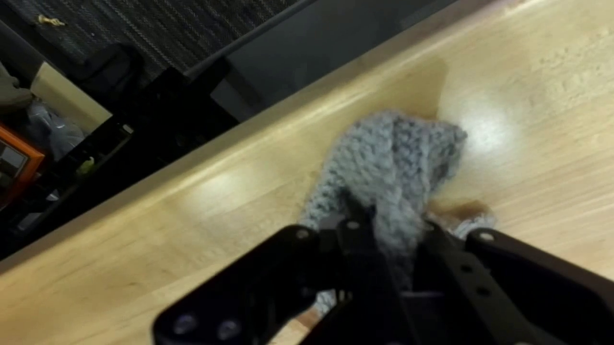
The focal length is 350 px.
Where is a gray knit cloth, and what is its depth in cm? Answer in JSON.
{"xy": [391, 163], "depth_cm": 13.0}
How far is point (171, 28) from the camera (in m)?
1.070
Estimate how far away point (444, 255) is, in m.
0.102
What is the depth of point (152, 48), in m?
1.107
